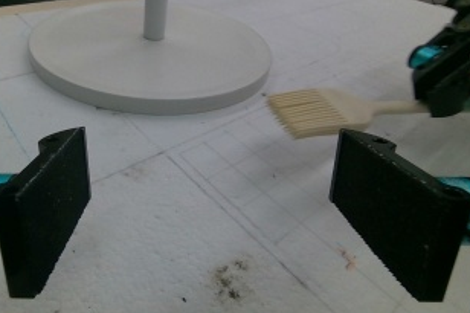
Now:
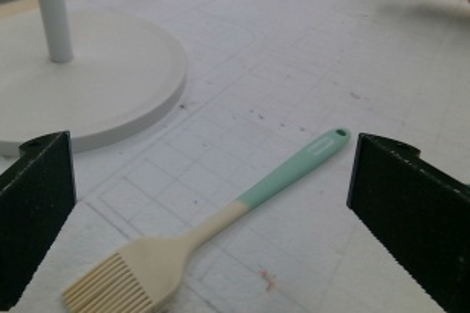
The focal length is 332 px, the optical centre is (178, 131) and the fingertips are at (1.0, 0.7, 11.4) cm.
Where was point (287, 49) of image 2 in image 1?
[373, 63]
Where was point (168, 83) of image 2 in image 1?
[252, 70]
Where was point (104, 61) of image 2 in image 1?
[192, 45]
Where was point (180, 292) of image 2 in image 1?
[254, 249]
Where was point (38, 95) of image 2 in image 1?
[131, 62]
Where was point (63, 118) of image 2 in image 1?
[152, 83]
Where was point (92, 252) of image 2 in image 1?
[168, 197]
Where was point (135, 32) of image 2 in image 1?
[222, 27]
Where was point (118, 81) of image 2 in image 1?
[204, 62]
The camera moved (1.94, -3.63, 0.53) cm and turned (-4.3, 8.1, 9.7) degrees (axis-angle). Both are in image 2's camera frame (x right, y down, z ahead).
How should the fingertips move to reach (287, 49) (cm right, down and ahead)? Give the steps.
Same point in image 1: (373, 63)
Lens distortion: small
With the camera's turn undone = (373, 63) rotated by (4.3, -8.1, -9.7) degrees = (303, 15)
Shift in y = 15 − 49 = -34 px
Pixels from centre = 15 − 131 = -116 px
Depth = (focal length × move down − pixels from centre × move ahead) ÷ shift = (332 × (-3.63) − (-116) × 0.53) ÷ (-34) = (-1205.16 − (-61.48)) ÷ (-34) = -1143.68 ÷ (-34) = 33.6 cm
Right of the camera = (x − centre x) × depth ÷ focal length = (287 − 178) × 33.6 ÷ 332 = 11.0 cm
Down from the camera = (y − centre y) × depth ÷ focal length = (49 − 131) × 33.6 ÷ 332 = -8.3 cm
Offset = (right, down, depth) − fingertips = (11.0, -8.3, 33.6) − (1.0, 0.7, 11.4) = (10.0, -9.0, 22.2) cm
If I closed now, would that point be between the fingertips? no
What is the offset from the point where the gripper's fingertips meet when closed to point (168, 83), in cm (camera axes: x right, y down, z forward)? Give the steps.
Same point in image 1: (252, 70)
Lens distortion: small
With the camera's turn undone = (252, 70) rotated by (4.3, -8.1, -9.7) degrees = (192, 38)
Shift in y = 38 − 83 = -45 px
Pixels from centre = 38 − 131 = -93 px
Depth = (focal length × move down − pixels from centre × move ahead) ÷ shift = (332 × (-3.63) − (-93) × 0.53) ÷ (-45) = (-1205.16 − (-49.29)) ÷ (-45) = -1155.87 ÷ (-45) = 25.7 cm
Right of the camera = (x − centre x) × depth ÷ focal length = (168 − 178) × 25.7 ÷ 332 = -0.8 cm
Down from the camera = (y − centre y) × depth ÷ focal length = (83 − 131) × 25.7 ÷ 332 = -3.7 cm
Offset = (right, down, depth) − fingertips = (-0.8, -3.7, 25.7) − (1.0, 0.7, 11.4) = (-1.8, -4.4, 14.3) cm
If I closed now, would that point be between the fingertips? no
